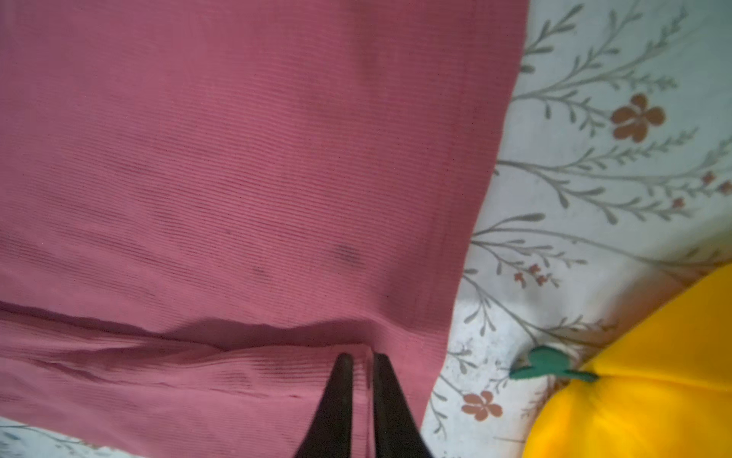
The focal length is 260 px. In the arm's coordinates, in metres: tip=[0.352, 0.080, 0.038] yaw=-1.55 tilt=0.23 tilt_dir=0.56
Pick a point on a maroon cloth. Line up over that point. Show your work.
Maroon cloth: pixel (248, 155)
Going straight down, the gripper lands at: (370, 331)
Gap right in the picture ~ -0.046 m
Gap up in the picture ~ 0.072 m
Picture right, in the arm's axes = (cos(yaw), sin(yaw)) = (cos(-1.55), sin(-1.55)) = (0.021, -1.000)
Picture up, in the arm's axes = (-sin(yaw), cos(yaw)) = (1.000, 0.021)
Move = gap right * picture right + gap up * picture up = -0.046 * (0.021, -1.000) + 0.072 * (1.000, 0.021) = (0.071, 0.048) m
Target = tip + move = (0.352, 0.080) + (0.071, 0.048) = (0.423, 0.128) m
Length of the move = sqrt(0.071**2 + 0.048**2) = 0.086 m
Lined up to begin with (within 0.02 m)? 0.086 >= 0.02, so no
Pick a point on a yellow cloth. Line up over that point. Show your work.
Yellow cloth: pixel (654, 409)
Going straight down, the gripper lands at: (370, 331)
Gap right in the picture ~ 0.098 m
Gap up in the picture ~ -0.004 m
Picture right, in the arm's axes = (cos(yaw), sin(yaw)) = (cos(-1.55), sin(-1.55)) = (0.021, -1.000)
Picture up, in the arm's axes = (-sin(yaw), cos(yaw)) = (1.000, 0.021)
Move = gap right * picture right + gap up * picture up = 0.098 * (0.021, -1.000) + (-0.004) * (1.000, 0.021) = (-0.002, -0.098) m
Target = tip + move = (0.352, 0.080) + (-0.002, -0.098) = (0.350, -0.018) m
Length of the move = sqrt((-0.002)**2 + (-0.098)**2) = 0.098 m
Lined up to begin with (within 0.02 m)? 0.098 >= 0.02, so no
